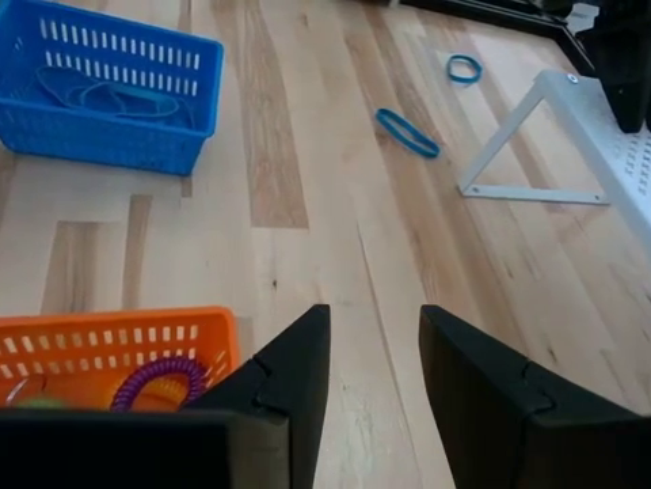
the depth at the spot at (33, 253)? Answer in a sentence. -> The camera sees the spot at (33, 253) at a depth of 11.1 in.
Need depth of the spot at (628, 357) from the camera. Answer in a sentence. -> The distance between the lens and the spot at (628, 357) is 14.9 in.
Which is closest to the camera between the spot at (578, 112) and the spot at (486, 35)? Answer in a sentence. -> Out of the spot at (578, 112) and the spot at (486, 35), closest to the camera is the spot at (578, 112).
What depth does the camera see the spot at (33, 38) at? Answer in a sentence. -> In this image, the depth of the spot at (33, 38) is roughly 13.4 in.
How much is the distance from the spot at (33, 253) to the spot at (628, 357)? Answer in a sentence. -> The straight-line distance between the spot at (33, 253) and the spot at (628, 357) is 18.6 in.
